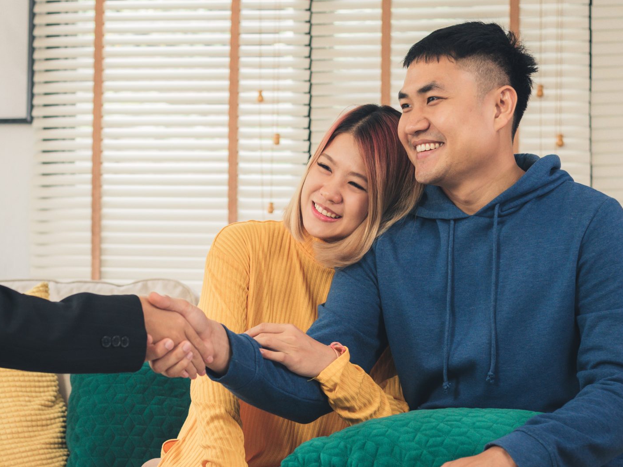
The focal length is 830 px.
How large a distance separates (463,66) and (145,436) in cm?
117

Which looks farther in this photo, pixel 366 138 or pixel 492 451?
pixel 366 138

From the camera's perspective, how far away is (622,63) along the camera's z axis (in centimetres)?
348

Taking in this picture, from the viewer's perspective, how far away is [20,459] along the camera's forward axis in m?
2.05

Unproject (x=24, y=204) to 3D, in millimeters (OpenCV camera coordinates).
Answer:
(-1206, -125, 3376)

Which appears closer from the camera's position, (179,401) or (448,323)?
(448,323)

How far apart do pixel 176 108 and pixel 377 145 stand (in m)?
1.70

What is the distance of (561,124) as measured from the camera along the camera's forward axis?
11.4 feet

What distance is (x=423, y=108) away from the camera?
73.7 inches

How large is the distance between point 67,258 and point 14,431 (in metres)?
1.42

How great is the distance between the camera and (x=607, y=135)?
137 inches

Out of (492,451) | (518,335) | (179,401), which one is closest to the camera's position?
(492,451)

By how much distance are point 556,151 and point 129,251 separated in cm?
178

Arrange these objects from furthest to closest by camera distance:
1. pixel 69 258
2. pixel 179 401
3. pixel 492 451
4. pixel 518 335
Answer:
pixel 69 258 → pixel 179 401 → pixel 518 335 → pixel 492 451

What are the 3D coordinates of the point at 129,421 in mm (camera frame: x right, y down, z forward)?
(-461, 480, 2063)

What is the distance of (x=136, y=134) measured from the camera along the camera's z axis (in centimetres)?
342

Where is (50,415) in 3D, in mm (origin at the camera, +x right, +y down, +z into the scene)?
(-692, 485, 2130)

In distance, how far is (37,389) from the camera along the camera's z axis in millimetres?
2148

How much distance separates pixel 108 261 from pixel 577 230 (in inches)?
87.1

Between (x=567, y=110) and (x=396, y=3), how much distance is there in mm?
815

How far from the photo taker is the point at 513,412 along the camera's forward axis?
145cm

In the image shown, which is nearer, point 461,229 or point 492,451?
point 492,451

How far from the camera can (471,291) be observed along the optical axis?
175 cm
